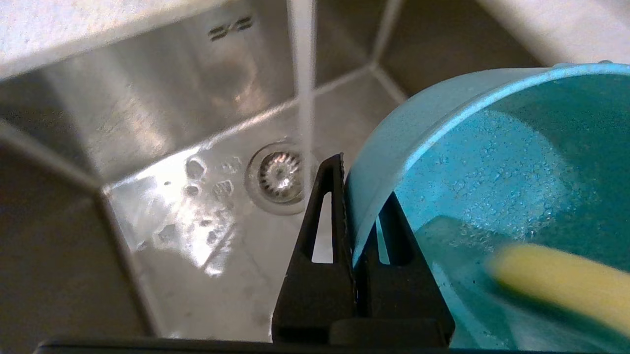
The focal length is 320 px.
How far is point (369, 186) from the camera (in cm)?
8.9
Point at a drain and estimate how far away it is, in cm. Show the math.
Location: (274, 177)
Opposite edges: (245, 178), (303, 178)
Size in the image = 303 - 245 = 58 px
Physical size: about 8.3 cm
Depth = focal length * physical size / size in the image = 320 * 8.3 / 58 = 45.8 cm
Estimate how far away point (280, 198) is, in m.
0.454
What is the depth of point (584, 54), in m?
0.322
